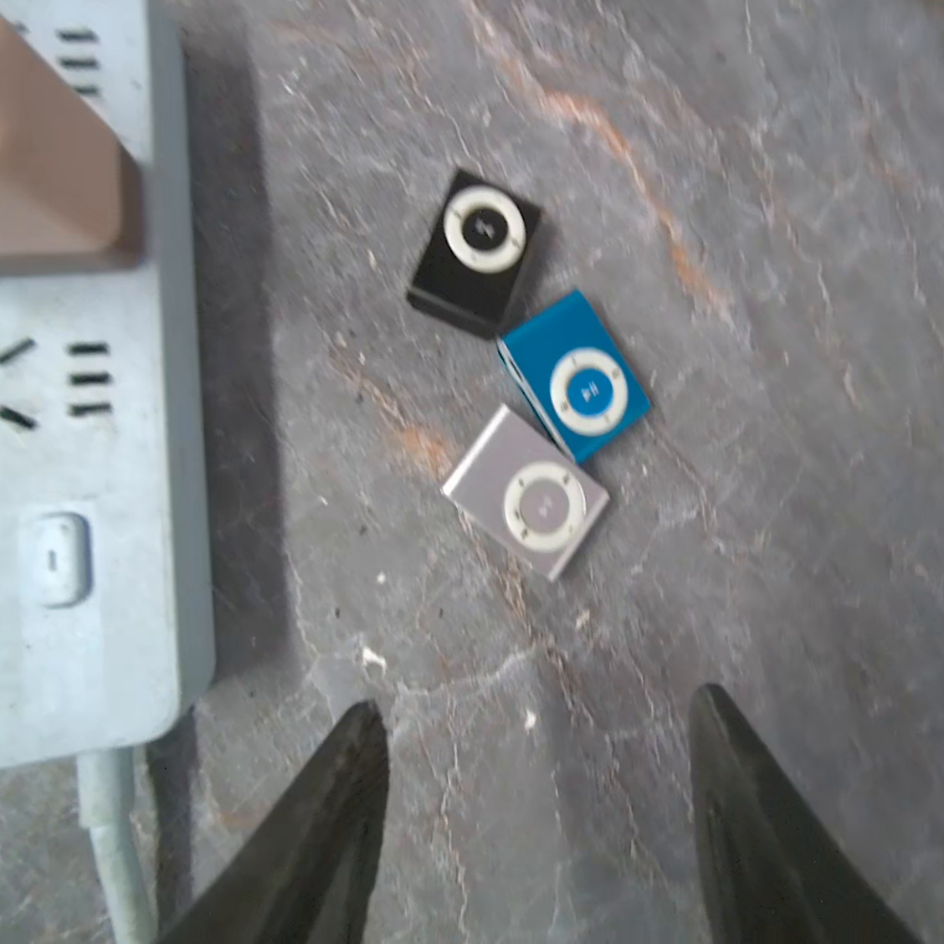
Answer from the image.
Question: Determine if the end effector, advanced 3 in along its pointing direction, would still be short of the power strip at pixel (64, 460). Return a boolean.
Answer: False

Question: how to center the jaws on the power strip at pixel (64, 460)? left or right, up or down, how much
Answer: Just 4.0 in left and 1.1 in up.

